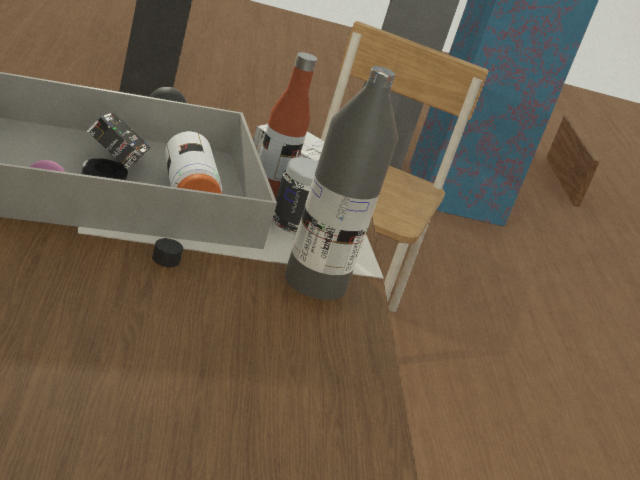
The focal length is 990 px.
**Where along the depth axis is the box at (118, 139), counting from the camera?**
Estimated at 1.42 m.

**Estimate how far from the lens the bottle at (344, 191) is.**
Estimated at 1.24 m.

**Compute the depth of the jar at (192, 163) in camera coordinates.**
I'd say 1.40 m.

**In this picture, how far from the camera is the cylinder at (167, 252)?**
The camera is 1.27 m from the cylinder at (167, 252).

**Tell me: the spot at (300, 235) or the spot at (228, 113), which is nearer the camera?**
The spot at (300, 235) is in front.

